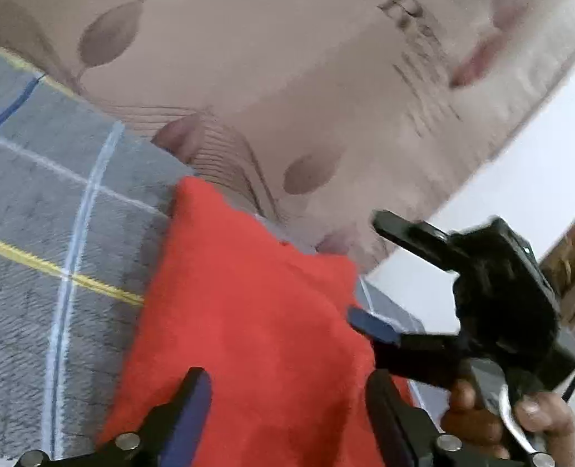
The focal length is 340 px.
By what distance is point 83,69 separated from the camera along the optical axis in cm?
28.8

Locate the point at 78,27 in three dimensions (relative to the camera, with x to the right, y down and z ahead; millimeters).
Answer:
(-209, -221, 257)

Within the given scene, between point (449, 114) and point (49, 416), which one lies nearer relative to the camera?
point (49, 416)

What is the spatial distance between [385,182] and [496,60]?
25.4 centimetres

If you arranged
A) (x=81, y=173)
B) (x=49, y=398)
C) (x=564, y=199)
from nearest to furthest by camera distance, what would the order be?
(x=49, y=398) < (x=81, y=173) < (x=564, y=199)

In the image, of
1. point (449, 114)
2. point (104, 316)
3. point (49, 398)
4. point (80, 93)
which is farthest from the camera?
point (449, 114)

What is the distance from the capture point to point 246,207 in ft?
1.436

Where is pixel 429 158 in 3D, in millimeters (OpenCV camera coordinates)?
(205, -115, 467)

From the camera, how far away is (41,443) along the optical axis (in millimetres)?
83

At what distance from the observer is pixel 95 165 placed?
0.258m

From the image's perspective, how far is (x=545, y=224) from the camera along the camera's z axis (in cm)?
67.1

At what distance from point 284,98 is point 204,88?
88 mm

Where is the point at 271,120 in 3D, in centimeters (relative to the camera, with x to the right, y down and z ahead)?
(-1.8, -12.8, 37.6)

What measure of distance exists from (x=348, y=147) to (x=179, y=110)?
0.670 ft

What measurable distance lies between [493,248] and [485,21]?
0.354 meters

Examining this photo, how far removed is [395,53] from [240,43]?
0.563 feet

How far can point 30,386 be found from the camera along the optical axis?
0.098m

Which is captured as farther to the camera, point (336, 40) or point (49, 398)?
point (336, 40)

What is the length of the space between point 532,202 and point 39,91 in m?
0.847

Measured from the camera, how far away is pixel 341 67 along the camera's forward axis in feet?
1.149

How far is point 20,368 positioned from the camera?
9.9 cm

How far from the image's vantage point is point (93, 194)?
230 mm

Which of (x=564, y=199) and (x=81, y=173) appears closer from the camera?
(x=81, y=173)
